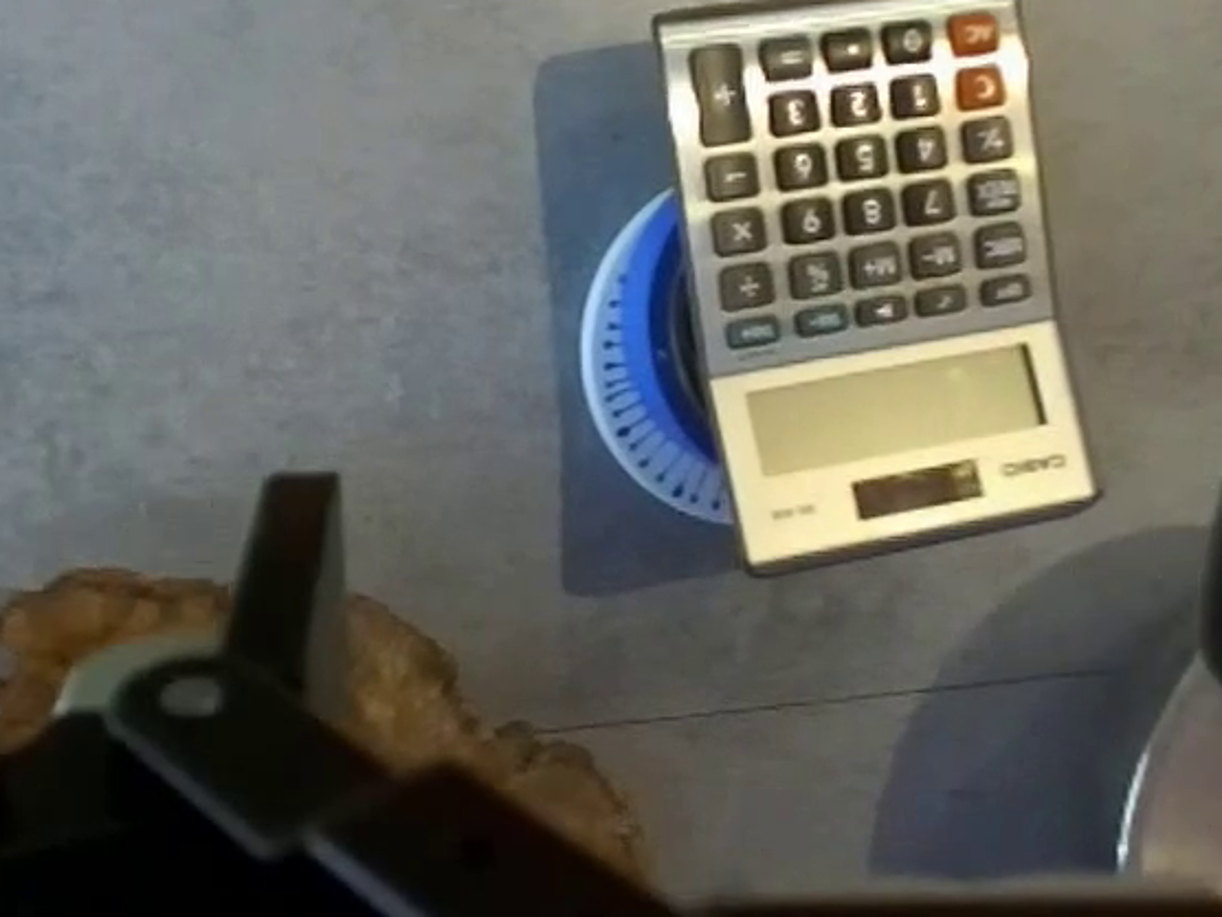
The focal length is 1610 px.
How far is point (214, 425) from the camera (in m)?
0.44
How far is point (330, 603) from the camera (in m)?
0.14
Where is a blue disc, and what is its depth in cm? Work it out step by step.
Location: (627, 352)
Endpoints: (618, 231), (665, 504)
Size in the image = sqrt((665 - 618)**2 + (504 - 231)**2) = 277 px
Physical size ~ 7.8 cm
Distance = focal length * physical size / size in the image = 1610 * 7.8 / 277 = 45.3 cm
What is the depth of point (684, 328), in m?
0.43
